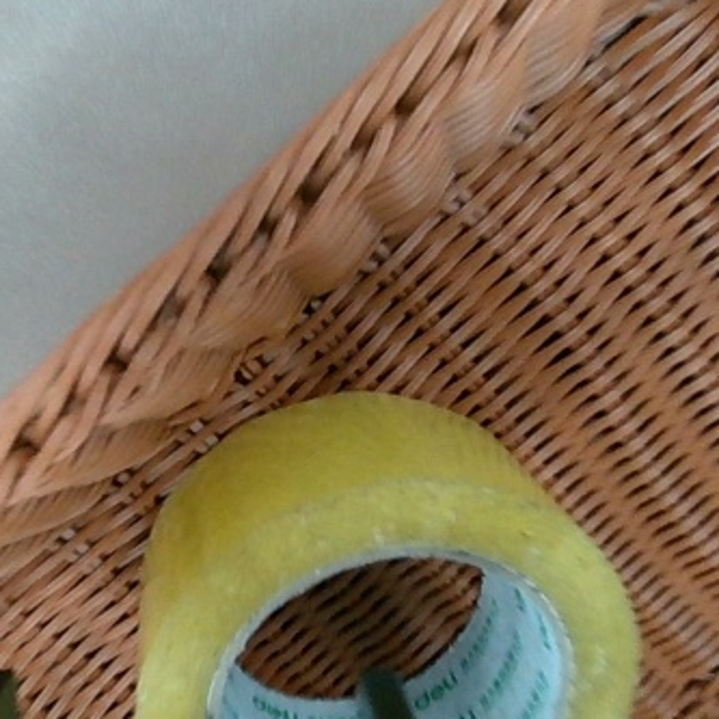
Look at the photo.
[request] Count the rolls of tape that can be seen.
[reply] One roll
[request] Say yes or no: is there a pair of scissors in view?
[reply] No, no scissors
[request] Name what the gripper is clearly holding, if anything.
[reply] Nothing clearly held
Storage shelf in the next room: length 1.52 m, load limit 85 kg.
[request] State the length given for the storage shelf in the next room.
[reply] The storage shelf's length is given as 1.52 m.
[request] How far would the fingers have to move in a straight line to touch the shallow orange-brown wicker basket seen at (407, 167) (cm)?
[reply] 11.1 centimeters
